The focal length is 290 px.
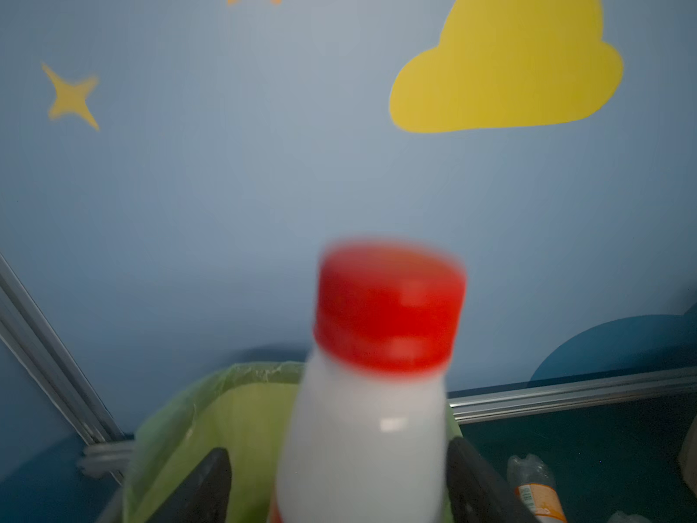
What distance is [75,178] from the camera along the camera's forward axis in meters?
0.293

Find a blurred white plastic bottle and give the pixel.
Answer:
(373, 408)

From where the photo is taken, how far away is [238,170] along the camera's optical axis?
1.031ft

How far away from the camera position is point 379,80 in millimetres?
302

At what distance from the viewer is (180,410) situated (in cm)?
25.5

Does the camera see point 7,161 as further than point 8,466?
No

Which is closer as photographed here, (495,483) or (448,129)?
(495,483)

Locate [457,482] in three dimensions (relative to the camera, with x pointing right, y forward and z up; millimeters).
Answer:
(30, 78, -57)

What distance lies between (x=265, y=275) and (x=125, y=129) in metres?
0.195

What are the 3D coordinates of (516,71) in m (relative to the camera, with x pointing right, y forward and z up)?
(0.167, 0.319, 0.175)

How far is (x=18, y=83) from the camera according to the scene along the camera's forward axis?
0.256 meters

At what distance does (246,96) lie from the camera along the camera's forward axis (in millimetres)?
289

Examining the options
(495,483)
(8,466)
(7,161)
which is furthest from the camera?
(8,466)

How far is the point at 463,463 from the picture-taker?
0.078m

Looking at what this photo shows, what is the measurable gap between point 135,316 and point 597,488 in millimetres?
746

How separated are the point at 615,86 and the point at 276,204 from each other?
1.246 feet

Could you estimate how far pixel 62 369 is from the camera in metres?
0.376

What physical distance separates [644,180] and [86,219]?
26.06 inches
